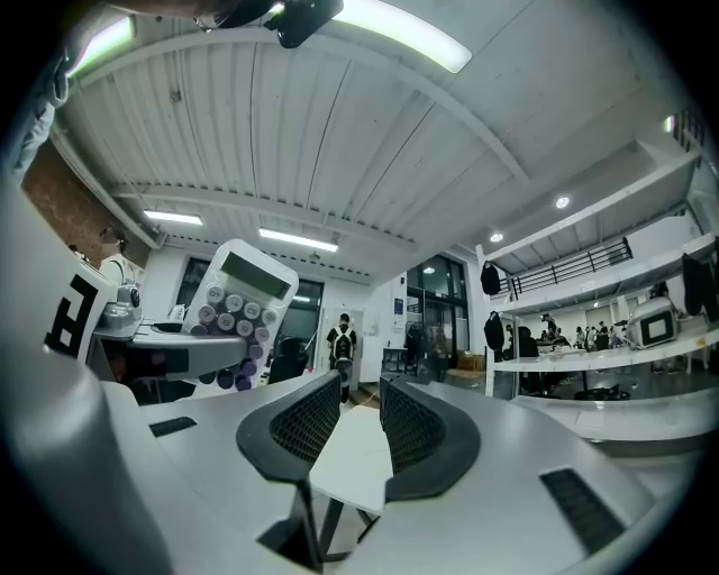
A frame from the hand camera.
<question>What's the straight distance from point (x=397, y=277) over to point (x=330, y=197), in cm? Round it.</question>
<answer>Roughly 339 cm.</answer>
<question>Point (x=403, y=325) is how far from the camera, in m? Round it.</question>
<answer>4.60 m.</answer>
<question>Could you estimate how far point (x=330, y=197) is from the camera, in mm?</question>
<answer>2018 mm, roughly.</answer>
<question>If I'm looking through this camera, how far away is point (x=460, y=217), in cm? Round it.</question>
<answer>It's roughly 206 cm from the lens.</answer>
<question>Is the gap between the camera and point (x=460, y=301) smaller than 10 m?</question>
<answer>Yep.</answer>
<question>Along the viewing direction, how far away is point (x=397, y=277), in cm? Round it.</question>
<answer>The depth is 496 cm.</answer>
